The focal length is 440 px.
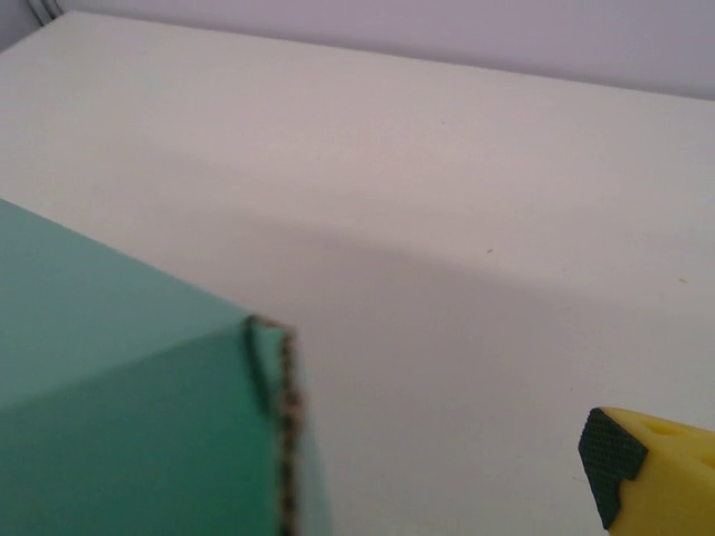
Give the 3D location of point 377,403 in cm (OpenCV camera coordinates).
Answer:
(1.0, 8.3, 26.5)

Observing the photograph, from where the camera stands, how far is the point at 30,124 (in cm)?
47.9

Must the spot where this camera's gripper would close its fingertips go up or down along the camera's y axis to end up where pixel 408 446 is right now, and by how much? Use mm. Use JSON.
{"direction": "down", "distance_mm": 67}

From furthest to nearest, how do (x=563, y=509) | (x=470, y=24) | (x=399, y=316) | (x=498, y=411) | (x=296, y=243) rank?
(x=470, y=24)
(x=296, y=243)
(x=399, y=316)
(x=498, y=411)
(x=563, y=509)

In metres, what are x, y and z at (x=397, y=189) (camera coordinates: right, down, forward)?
(0.032, -0.067, 0.377)

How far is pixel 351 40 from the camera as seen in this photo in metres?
0.523

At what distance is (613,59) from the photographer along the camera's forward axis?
1.424ft

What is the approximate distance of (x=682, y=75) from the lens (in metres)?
0.423

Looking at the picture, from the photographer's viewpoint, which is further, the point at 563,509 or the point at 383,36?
the point at 383,36

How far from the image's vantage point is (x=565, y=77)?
0.465 m

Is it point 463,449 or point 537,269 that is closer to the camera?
point 463,449

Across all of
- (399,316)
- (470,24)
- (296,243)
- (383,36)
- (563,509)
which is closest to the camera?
(563,509)

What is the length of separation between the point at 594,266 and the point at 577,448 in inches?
5.28

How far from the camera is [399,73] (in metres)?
0.487

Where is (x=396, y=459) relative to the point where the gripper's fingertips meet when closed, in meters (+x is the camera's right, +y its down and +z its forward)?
(0.019, 0.073, 0.152)

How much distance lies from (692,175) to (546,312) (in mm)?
197

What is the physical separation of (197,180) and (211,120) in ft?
0.310

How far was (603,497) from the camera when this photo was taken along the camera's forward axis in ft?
0.283

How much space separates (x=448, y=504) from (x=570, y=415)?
8.8 centimetres

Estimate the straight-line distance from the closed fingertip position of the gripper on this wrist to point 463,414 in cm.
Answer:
18.2

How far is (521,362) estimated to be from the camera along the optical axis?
0.275 m

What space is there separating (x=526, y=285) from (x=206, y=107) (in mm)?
378

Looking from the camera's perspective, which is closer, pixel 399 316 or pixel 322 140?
pixel 399 316

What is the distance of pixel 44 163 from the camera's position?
435mm

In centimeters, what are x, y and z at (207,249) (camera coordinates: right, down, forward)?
(-12.2, -1.4, 34.9)

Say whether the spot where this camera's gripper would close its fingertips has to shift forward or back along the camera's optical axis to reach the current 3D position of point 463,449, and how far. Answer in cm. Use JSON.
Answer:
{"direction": "forward", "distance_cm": 15.2}

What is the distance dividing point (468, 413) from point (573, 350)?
3.23 inches
